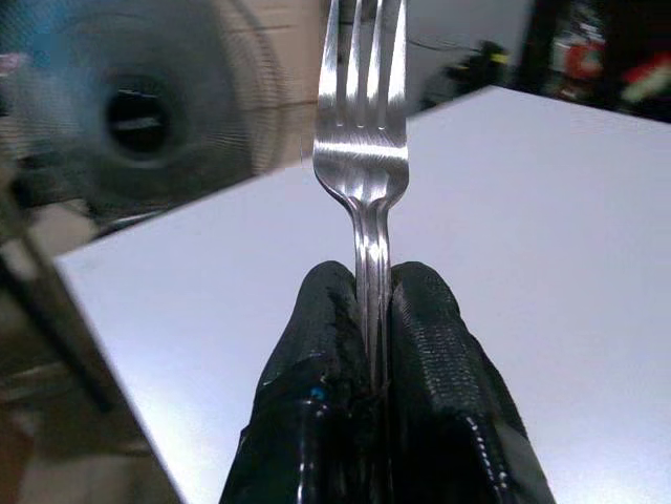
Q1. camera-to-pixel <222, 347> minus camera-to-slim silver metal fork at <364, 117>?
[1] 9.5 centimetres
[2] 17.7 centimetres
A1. 2

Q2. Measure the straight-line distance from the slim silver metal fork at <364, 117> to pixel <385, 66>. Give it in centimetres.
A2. 1.6 centimetres

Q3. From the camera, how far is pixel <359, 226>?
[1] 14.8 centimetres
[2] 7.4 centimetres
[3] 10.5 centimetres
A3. 3

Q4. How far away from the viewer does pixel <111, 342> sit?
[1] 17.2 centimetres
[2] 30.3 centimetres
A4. 2

